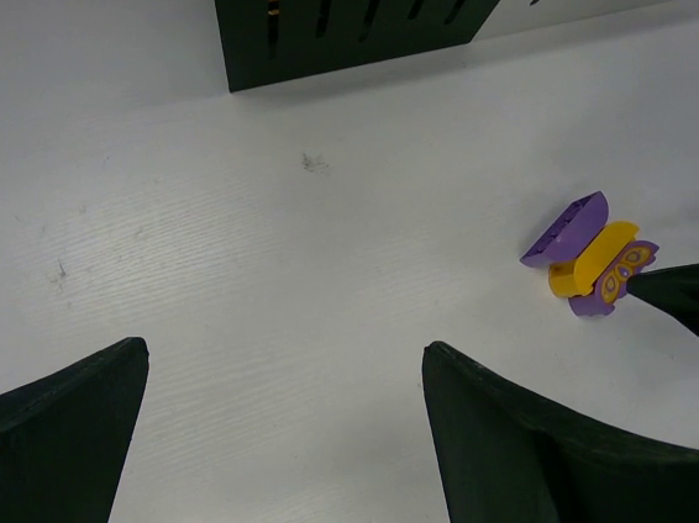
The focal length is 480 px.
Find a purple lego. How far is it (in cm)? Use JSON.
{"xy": [584, 218], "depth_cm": 33.7}
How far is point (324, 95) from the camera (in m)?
0.360
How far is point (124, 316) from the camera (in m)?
0.340
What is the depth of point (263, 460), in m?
0.341
